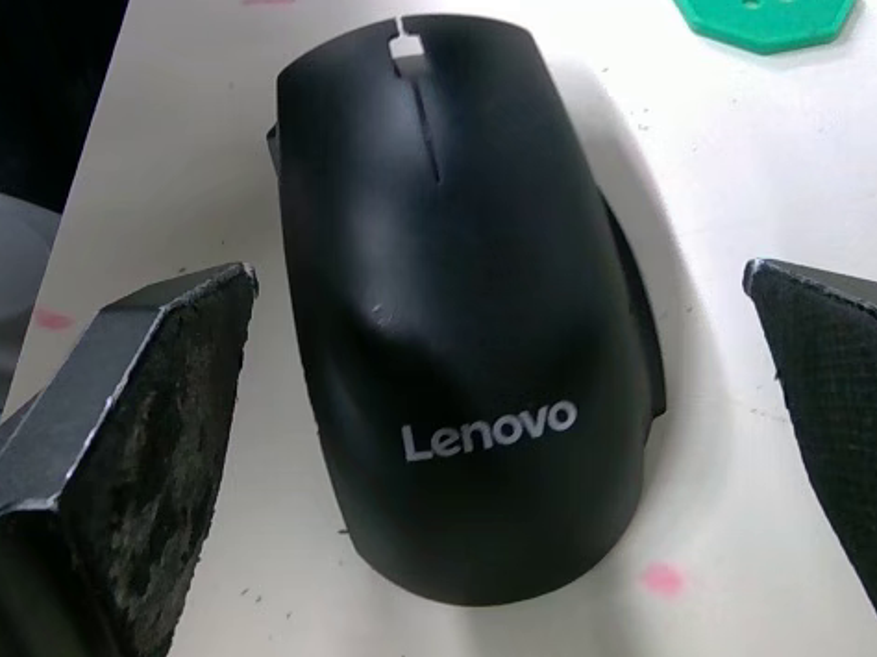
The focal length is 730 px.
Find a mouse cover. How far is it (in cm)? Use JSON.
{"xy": [459, 282], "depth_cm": 11.7}
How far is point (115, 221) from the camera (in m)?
0.17
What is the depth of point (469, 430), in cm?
10.9
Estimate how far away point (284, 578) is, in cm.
12.0
